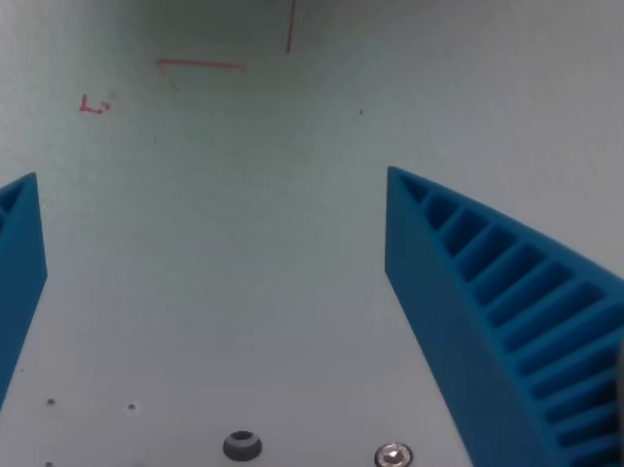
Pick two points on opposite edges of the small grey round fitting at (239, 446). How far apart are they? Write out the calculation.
Real size ≈ 1.5 cm
Edge pixels: (222, 446), (261, 446)
Size in pixels = 261 − 222 = 39 px
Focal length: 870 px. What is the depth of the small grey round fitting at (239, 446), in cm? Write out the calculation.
Depth = focal length × real size / size in pixels = 870 × 1.5 / 39 = 33.5 cm
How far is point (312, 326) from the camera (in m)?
0.341
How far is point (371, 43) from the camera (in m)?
0.309
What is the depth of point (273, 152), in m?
0.321
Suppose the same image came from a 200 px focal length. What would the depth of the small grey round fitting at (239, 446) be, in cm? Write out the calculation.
Depth = focal length × real size / size in pixels = 200 × 1.5 / 39 = 7.7 cm
